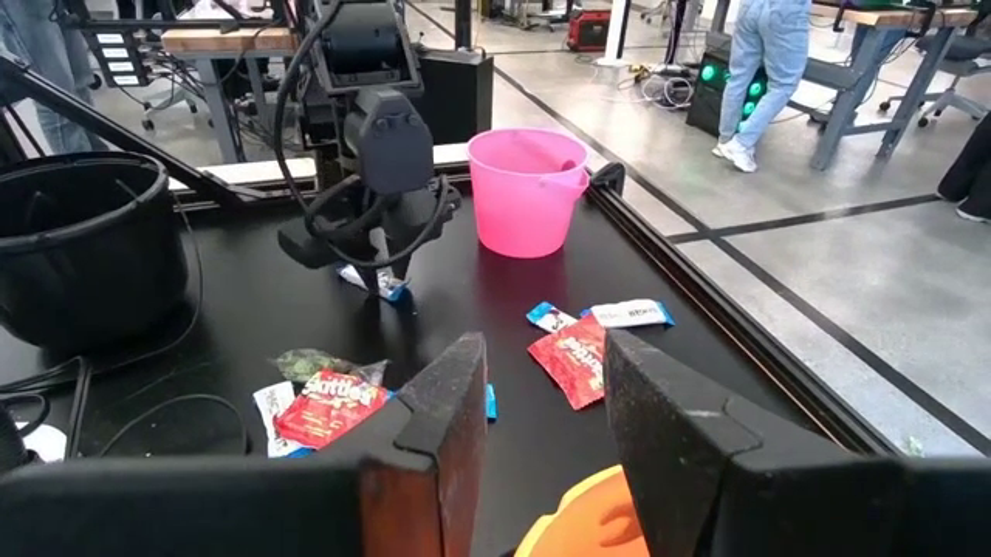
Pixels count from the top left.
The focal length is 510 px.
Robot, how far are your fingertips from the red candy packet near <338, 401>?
The distance from the fingertips to the red candy packet near <338, 401> is 0.320 m.
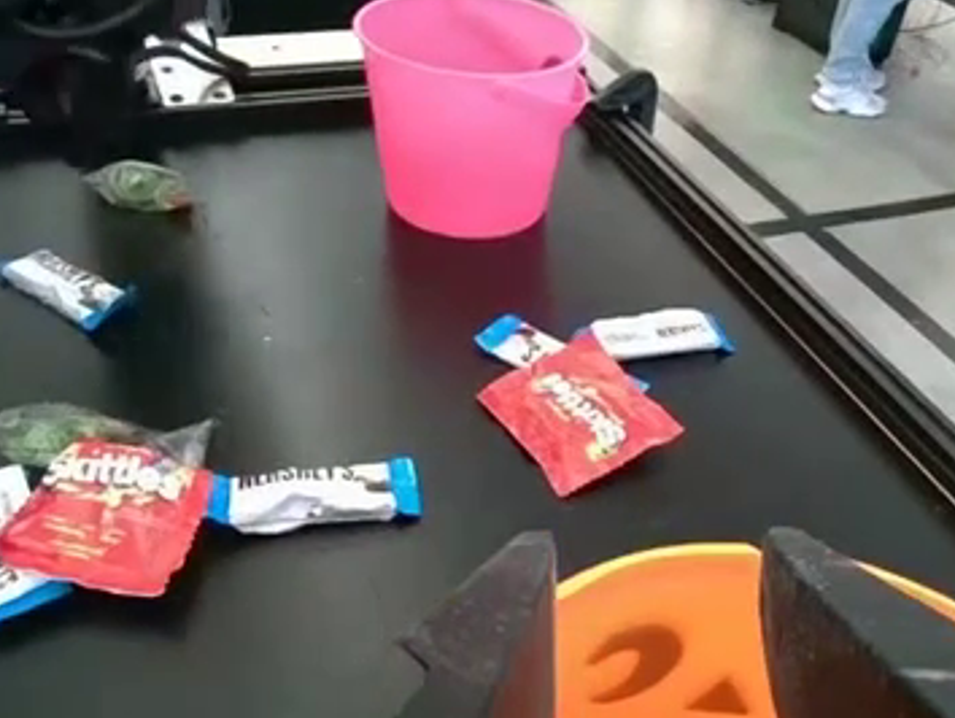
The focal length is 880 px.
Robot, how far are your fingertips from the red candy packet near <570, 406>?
The distance from the fingertips to the red candy packet near <570, 406> is 0.347 m.
